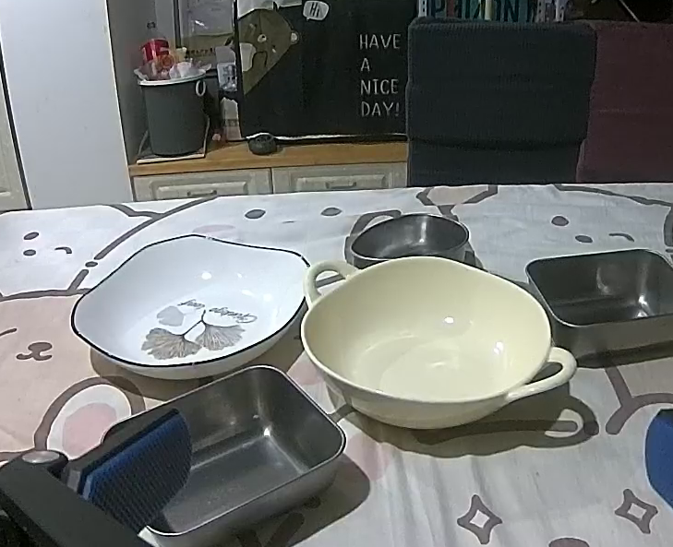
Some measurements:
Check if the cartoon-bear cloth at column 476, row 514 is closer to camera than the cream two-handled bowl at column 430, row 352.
Yes
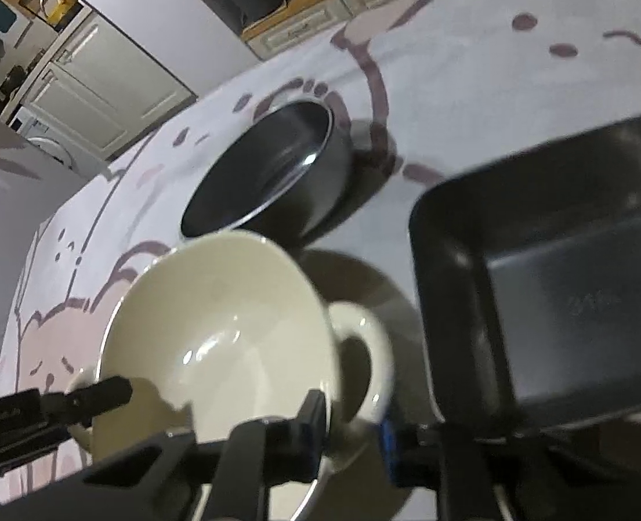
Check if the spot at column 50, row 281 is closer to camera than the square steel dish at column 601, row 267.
No
